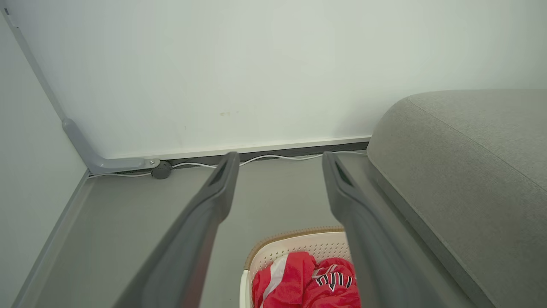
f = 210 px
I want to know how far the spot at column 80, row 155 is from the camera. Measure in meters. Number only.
0.503

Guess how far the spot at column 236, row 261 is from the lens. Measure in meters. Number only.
0.448

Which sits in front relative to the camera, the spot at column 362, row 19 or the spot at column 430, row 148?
spot at column 430, row 148

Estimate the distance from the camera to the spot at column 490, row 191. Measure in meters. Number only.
0.327

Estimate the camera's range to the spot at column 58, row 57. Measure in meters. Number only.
0.403

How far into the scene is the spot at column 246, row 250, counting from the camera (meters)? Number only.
0.469

